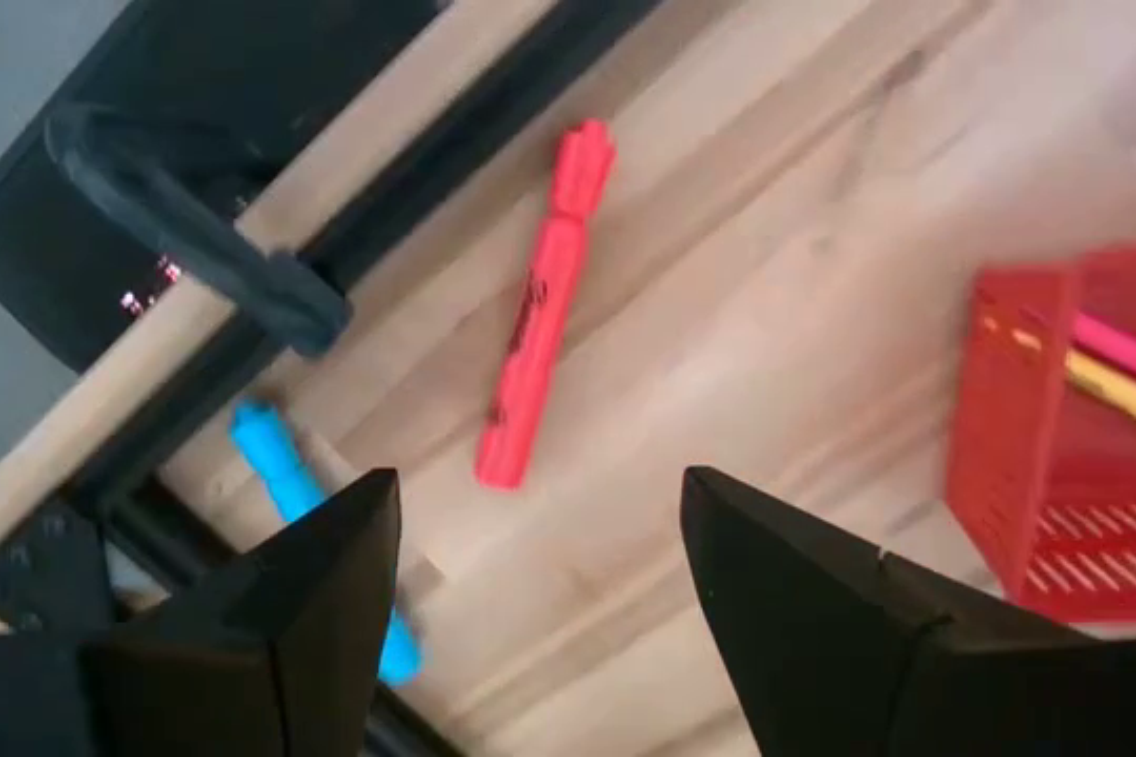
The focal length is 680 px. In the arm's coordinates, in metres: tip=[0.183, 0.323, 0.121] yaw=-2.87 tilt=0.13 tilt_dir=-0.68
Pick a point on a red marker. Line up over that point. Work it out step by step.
Red marker: at (543, 305)
Spot straight below the gripper: (545, 356)
Offset right in the image ≈ -0.001 m
Offset up in the image ≈ 0.017 m
Image right, in the arm's axes = (cos(yaw), sin(yaw)) = (cos(-2.87), sin(-2.87)) = (-0.963, -0.268)
Image up, in the arm's axes = (-sin(yaw), cos(yaw)) = (0.268, -0.963)
Move = offset right × image right + offset up × image up = -0.001 × (-0.963, -0.268) + 0.017 × (0.268, -0.963) = (0.006, -0.016) m
Target = tip + move = (0.183, 0.323) + (0.006, -0.016) = (0.189, 0.307) m
Length of the move = √(0.006² + (-0.016)²) = 0.017 m
Already lined up (within 0.02 m)? 0.017 < 0.02, so yes
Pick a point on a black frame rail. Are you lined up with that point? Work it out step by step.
Black frame rail: at (375, 232)
Spot straight below the gripper: (545, 356)
Offset right in the image ≈ -0.054 m
Offset up in the image ≈ 0.040 m
Image right, in the arm's axes = (cos(yaw), sin(yaw)) = (cos(-2.87), sin(-2.87)) = (-0.963, -0.268)
Image up, in the arm's axes = (-sin(yaw), cos(yaw)) = (0.268, -0.963)
Move = offset right × image right + offset up × image up = -0.054 × (-0.963, -0.268) + 0.040 × (0.268, -0.963) = (0.063, -0.024) m
Target = tip + move = (0.183, 0.323) + (0.063, -0.024) = (0.246, 0.299) m
Length of the move = √(0.063² + (-0.024)²) = 0.067 m
Lined up (within 0.02 m)? 0.067 ≥ 0.02, so no
